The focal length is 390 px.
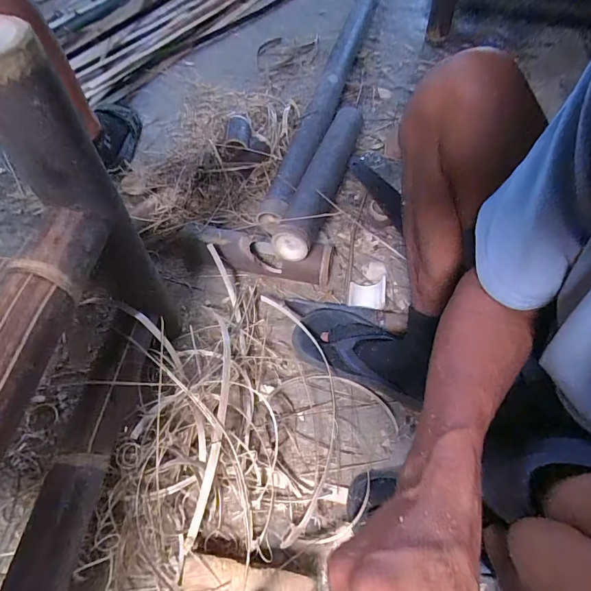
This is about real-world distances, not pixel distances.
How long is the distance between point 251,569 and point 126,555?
0.176 m

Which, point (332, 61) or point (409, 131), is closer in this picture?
point (409, 131)

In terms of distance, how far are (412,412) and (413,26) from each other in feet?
4.177

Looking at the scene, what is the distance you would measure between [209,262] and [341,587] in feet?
2.135

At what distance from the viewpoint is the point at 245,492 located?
1.801 ft

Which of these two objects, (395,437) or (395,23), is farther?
(395,23)

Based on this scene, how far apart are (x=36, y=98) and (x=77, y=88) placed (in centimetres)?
61.7

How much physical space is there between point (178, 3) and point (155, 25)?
0.439ft

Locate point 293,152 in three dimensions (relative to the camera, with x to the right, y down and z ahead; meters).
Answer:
(-0.005, -0.307, 0.833)

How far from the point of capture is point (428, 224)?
0.488m

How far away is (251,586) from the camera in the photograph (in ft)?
1.604

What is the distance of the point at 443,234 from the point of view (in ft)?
1.594

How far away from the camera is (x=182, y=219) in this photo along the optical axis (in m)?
0.803

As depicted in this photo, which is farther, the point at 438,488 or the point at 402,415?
the point at 402,415

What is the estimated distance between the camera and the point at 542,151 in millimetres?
279

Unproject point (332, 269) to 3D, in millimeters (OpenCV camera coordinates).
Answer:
(76, -54, 792)

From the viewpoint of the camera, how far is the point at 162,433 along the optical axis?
22.13 inches

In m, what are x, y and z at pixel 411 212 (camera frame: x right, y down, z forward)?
(0.150, -0.106, 0.498)

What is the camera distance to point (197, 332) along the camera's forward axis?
0.696 meters

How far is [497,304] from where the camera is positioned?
35.9 centimetres

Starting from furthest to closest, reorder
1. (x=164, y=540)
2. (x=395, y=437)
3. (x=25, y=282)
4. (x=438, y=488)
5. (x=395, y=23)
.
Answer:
(x=395, y=23) → (x=395, y=437) → (x=164, y=540) → (x=25, y=282) → (x=438, y=488)

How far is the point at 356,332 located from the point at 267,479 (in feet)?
0.908

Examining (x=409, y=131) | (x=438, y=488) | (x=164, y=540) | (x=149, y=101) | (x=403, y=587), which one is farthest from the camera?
(x=149, y=101)
